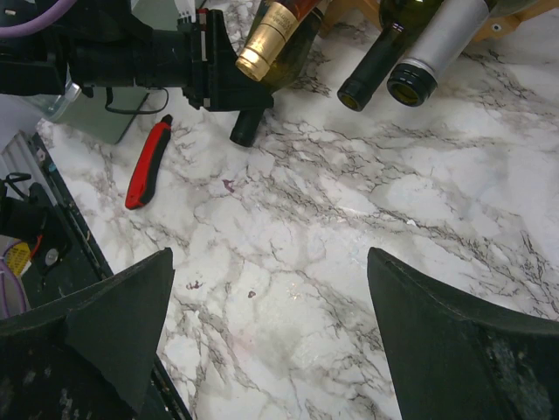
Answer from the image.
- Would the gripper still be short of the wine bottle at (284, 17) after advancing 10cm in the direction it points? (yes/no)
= yes
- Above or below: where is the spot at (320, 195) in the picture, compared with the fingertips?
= above
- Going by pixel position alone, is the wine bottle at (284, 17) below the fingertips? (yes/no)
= no
